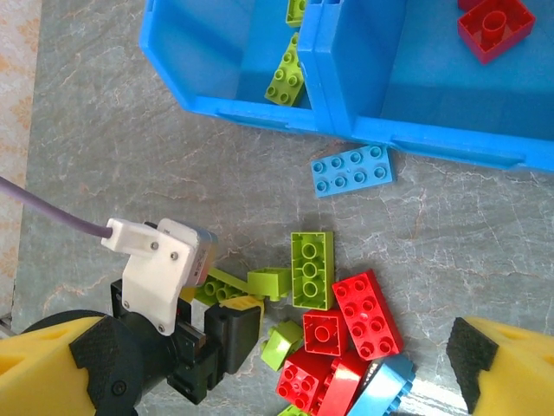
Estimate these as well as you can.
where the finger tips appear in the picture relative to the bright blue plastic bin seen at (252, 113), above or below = below
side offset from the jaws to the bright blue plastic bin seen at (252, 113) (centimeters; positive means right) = -2.3
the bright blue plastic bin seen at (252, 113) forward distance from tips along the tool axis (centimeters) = 21.0
